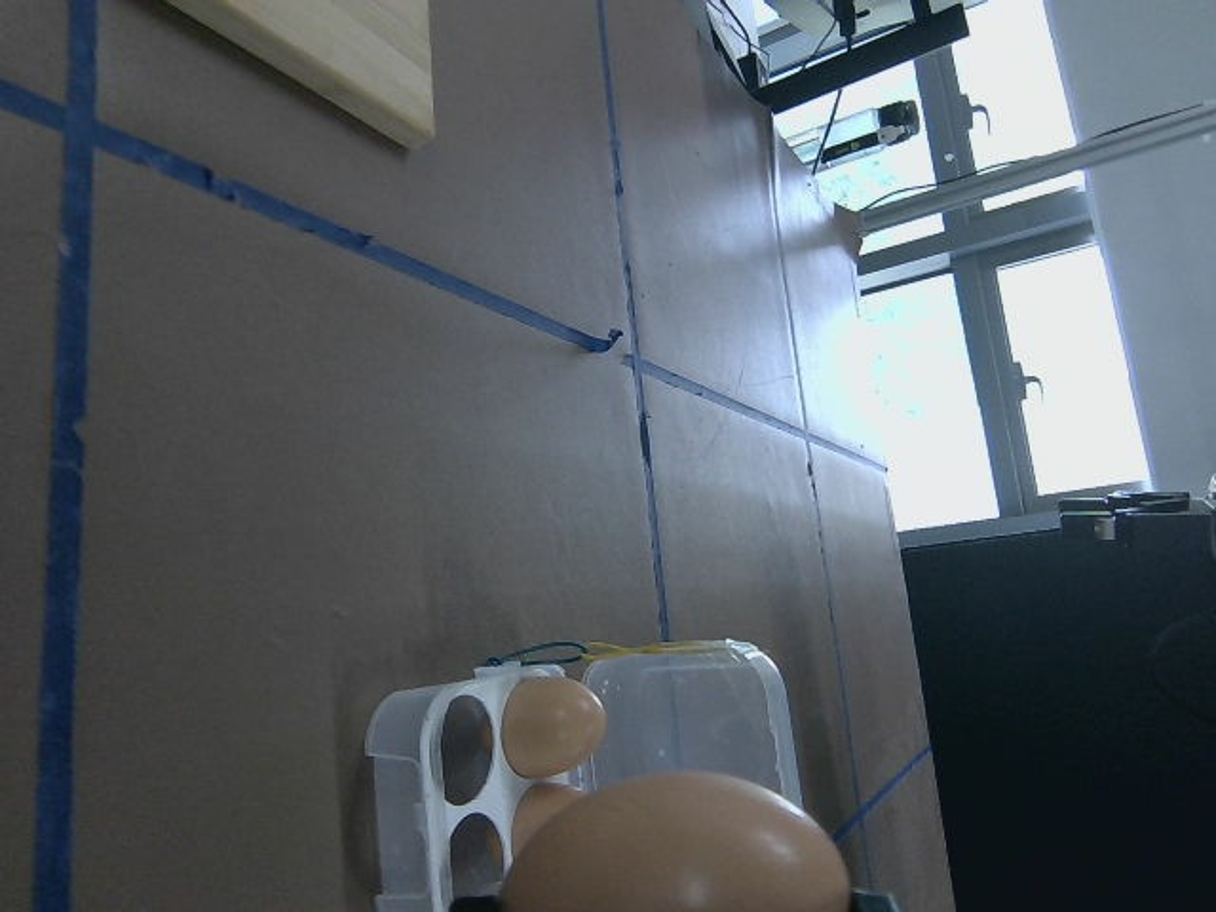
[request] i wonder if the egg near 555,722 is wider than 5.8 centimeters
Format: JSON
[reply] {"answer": false}
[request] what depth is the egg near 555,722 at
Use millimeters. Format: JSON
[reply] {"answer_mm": 378}
